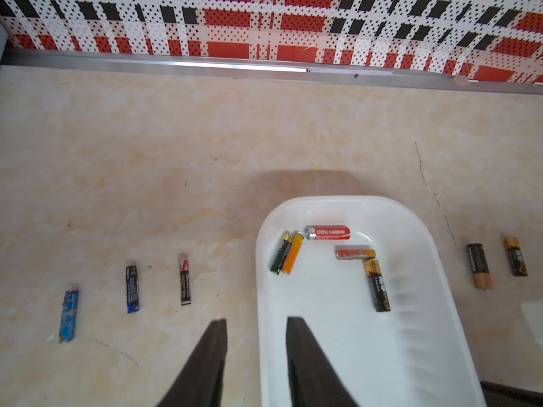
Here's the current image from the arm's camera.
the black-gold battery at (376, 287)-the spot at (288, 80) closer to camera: The black-gold battery at (376, 287).
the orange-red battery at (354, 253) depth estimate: 0.265 m.
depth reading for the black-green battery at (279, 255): 0.251 m.
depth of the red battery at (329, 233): 0.264 m.
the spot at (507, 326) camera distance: 0.278 m.
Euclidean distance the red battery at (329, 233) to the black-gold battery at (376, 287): 0.071 m.
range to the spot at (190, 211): 0.265 m.
